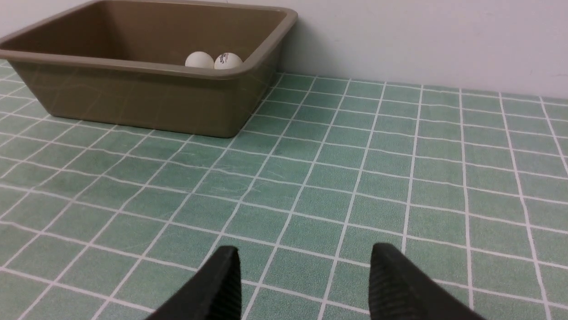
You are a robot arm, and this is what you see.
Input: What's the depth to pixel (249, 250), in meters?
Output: 0.33 m
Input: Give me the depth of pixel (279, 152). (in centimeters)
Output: 44 cm
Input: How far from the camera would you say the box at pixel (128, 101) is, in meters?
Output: 0.46 m
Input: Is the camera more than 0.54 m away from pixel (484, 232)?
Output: Nope
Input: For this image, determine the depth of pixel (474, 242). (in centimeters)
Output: 33 cm
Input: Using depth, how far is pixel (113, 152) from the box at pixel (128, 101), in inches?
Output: 2 in
